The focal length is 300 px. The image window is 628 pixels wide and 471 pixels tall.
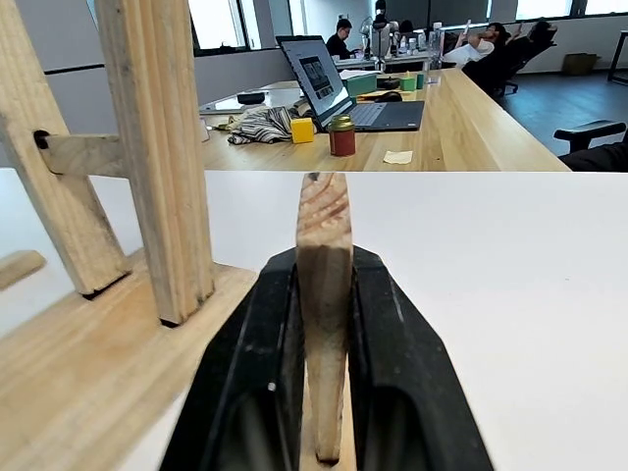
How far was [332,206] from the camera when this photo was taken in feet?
0.26

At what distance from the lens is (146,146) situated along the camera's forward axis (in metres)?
0.14

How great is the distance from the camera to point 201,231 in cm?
18.9

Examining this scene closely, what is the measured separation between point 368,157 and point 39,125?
40.7 cm

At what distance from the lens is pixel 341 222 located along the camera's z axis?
0.239ft

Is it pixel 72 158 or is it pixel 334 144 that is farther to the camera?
pixel 334 144

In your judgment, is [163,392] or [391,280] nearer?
[391,280]

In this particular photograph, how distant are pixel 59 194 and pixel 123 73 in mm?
124

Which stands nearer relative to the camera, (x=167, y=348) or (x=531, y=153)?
(x=167, y=348)

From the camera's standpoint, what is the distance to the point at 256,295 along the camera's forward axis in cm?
6.9

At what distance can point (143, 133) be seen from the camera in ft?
0.47

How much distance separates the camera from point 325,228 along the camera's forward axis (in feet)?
0.23

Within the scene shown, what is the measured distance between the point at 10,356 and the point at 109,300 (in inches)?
2.51

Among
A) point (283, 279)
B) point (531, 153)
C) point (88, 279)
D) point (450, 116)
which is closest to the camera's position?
point (283, 279)

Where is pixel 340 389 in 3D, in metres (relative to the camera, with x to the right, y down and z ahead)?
(0.007, 0.047, 0.097)

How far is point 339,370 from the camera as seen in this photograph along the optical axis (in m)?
0.09

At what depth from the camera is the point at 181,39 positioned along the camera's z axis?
0.454ft

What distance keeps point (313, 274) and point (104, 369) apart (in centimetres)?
17.9

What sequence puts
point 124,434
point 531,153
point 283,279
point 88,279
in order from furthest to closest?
point 531,153 → point 88,279 → point 124,434 → point 283,279

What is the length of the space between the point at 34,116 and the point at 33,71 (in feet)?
0.09

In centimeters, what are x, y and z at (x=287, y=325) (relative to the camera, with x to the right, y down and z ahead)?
(-0.7, 1.7, 6.3)

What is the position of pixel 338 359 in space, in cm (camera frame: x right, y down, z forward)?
(0.5, 3.4, 8.8)

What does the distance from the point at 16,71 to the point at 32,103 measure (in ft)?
0.06
